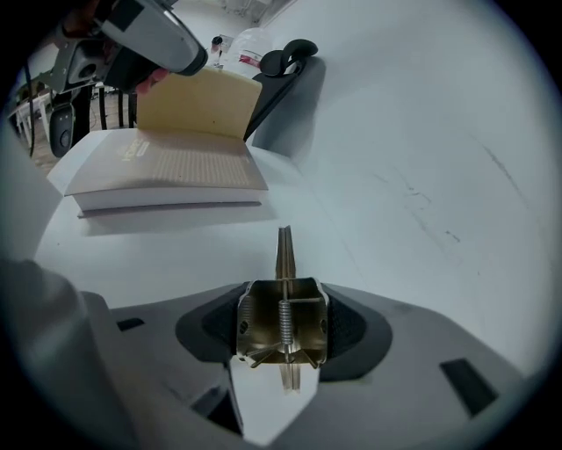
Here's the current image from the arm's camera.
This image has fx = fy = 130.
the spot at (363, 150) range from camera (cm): 23.4
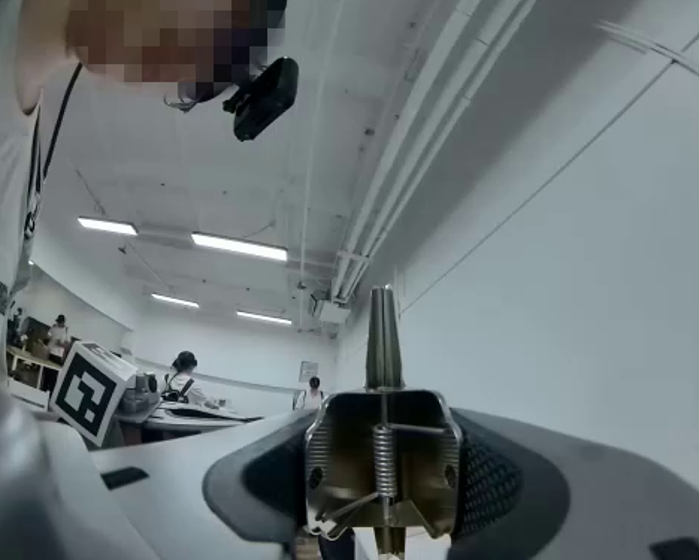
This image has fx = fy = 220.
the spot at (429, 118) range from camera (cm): 112.4
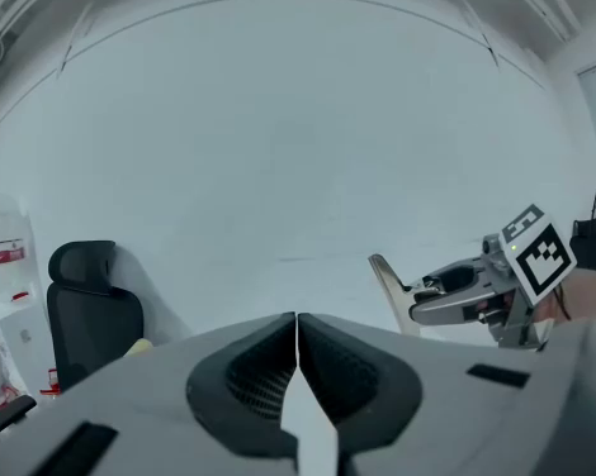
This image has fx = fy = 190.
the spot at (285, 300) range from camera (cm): 58.4
